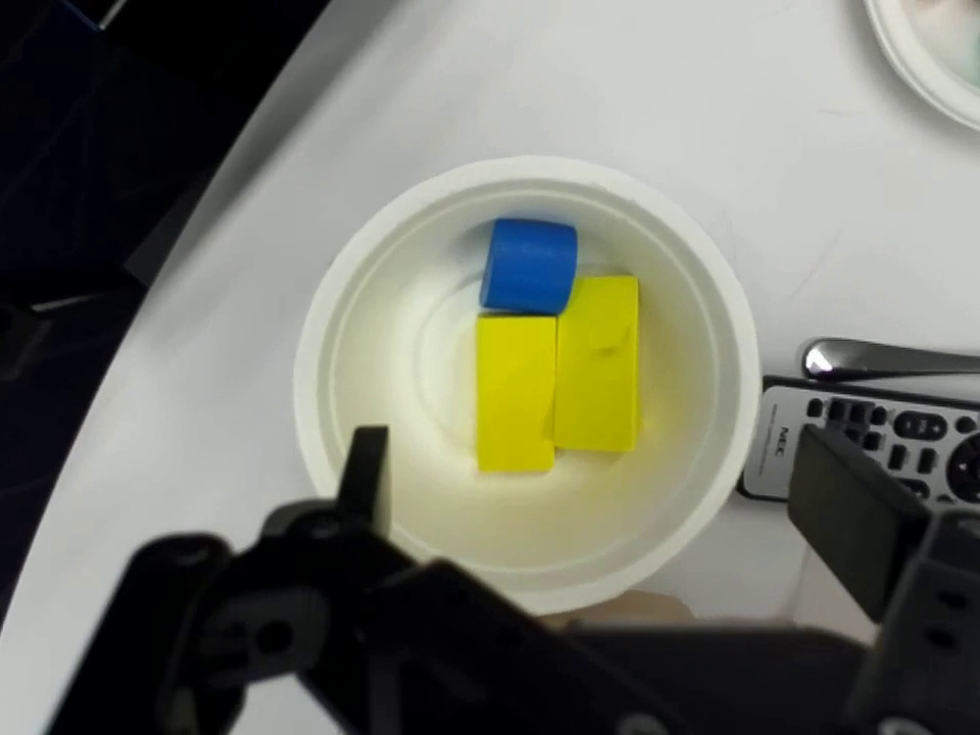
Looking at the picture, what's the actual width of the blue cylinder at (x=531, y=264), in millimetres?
31 millimetres.

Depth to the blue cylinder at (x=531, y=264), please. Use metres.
0.264 metres.

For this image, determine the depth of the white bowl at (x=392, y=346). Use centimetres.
29.1 centimetres.

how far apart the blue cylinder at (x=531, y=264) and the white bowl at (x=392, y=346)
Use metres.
0.064 metres.

